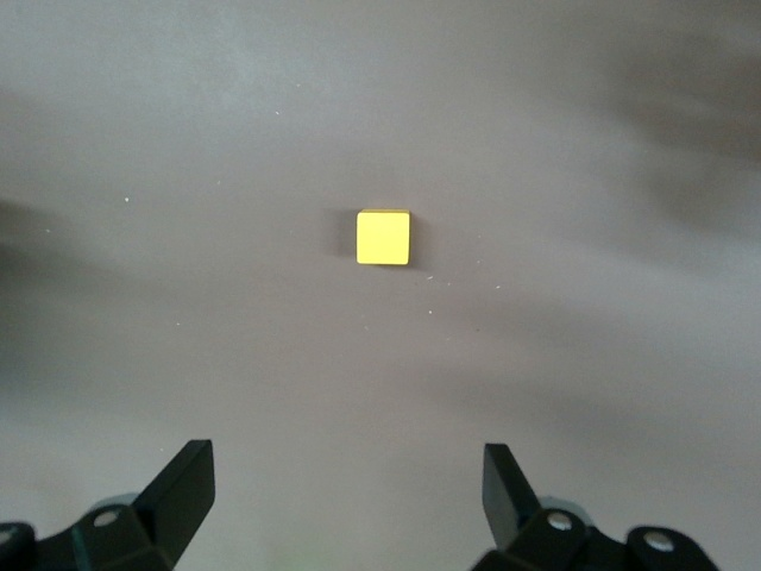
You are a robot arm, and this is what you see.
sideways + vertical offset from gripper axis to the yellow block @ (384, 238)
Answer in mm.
Right 15 millimetres, up 74 millimetres
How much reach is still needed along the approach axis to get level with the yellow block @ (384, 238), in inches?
11.6 inches
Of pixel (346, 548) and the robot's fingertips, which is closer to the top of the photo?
The robot's fingertips
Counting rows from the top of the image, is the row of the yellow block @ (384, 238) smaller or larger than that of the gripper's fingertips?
Smaller
